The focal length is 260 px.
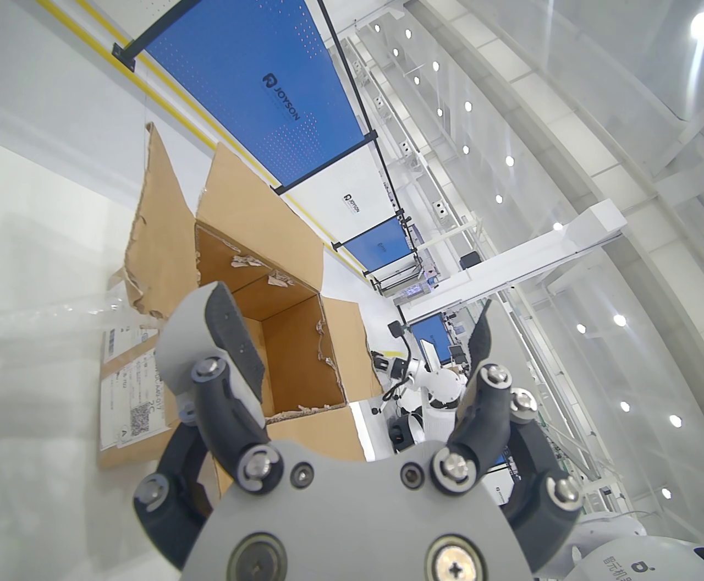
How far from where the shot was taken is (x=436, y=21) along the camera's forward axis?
746.0 cm

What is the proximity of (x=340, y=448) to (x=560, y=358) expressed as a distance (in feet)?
28.62

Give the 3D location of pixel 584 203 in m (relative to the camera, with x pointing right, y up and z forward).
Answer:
(5.278, 2.042, 5.872)

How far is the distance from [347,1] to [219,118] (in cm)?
766.0

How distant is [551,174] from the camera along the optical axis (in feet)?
21.17

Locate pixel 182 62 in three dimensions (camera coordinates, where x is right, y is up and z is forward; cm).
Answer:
(-109.7, 141.3, 151.9)

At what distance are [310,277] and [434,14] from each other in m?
11.13

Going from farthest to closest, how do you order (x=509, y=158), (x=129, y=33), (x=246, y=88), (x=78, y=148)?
(x=509, y=158)
(x=246, y=88)
(x=129, y=33)
(x=78, y=148)

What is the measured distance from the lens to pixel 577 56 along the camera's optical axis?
518.8cm

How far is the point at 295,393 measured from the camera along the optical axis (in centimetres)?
51.9

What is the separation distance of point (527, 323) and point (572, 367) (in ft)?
5.12

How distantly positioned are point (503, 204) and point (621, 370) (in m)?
5.18

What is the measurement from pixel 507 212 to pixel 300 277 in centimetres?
845.3

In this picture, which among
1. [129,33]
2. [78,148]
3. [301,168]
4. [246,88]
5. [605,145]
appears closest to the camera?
[78,148]

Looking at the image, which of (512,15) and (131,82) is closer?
(131,82)

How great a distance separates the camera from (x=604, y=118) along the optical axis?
5.26 m

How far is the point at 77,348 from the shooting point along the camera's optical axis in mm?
277

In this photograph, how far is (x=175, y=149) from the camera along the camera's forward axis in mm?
1506

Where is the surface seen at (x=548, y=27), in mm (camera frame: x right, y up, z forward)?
(4346, 6055, 5339)

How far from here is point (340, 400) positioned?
1.572 ft

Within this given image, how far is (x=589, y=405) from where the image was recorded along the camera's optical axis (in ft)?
21.29

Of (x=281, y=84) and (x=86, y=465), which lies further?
(x=281, y=84)

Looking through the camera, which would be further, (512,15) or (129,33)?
(512,15)
